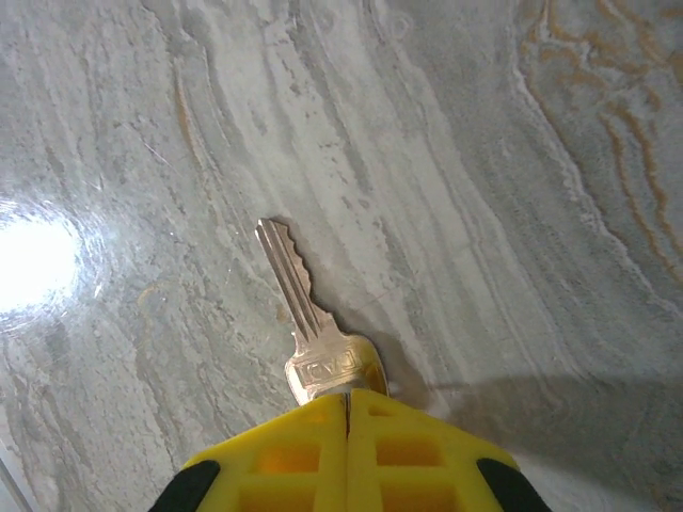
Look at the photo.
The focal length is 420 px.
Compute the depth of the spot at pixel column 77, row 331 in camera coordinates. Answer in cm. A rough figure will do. ~14 centimeters.
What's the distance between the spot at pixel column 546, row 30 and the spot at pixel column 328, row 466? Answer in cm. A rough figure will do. ~8 centimeters.
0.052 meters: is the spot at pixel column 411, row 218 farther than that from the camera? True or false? True.
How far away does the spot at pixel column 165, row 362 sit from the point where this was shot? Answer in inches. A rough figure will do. ~5 inches.
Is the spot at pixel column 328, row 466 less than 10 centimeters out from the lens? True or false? True.
